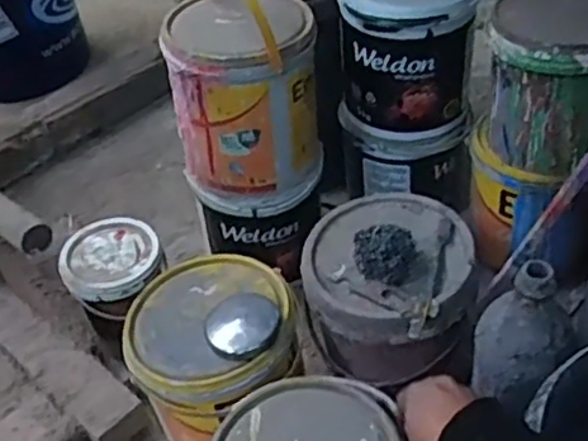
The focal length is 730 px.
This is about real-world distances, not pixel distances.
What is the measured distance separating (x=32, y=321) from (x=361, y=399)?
522 millimetres

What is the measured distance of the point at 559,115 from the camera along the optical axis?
2.609 feet

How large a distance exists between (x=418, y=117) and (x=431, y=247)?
0.689ft

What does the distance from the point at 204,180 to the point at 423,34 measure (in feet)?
1.083

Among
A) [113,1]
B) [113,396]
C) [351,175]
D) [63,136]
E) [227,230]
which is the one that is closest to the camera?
[113,396]

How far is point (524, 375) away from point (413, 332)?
4.48 inches

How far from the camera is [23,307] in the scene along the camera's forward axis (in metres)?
1.031

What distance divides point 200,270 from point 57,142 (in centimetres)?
65.9

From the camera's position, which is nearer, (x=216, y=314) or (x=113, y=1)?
(x=216, y=314)

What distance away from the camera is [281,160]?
910 millimetres

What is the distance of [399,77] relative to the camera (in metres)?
0.895

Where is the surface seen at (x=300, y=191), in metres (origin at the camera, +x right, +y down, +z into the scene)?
(0.009, -0.038, 0.958)

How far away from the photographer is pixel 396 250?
0.752m

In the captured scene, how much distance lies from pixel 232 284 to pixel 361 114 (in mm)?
311

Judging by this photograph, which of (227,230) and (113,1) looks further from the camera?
(113,1)

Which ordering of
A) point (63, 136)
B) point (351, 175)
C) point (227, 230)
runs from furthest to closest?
point (63, 136) → point (351, 175) → point (227, 230)

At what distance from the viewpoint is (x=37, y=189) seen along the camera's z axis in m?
1.345

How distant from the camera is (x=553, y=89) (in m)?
0.774

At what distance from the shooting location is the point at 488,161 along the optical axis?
0.924 m

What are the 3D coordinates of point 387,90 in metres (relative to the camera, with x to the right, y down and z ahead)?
(0.119, -0.166, 0.921)

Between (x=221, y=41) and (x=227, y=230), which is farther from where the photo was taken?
(x=227, y=230)

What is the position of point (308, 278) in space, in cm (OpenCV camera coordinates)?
(1.7, 6.3, 81.3)

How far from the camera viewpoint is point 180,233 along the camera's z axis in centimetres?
117.3
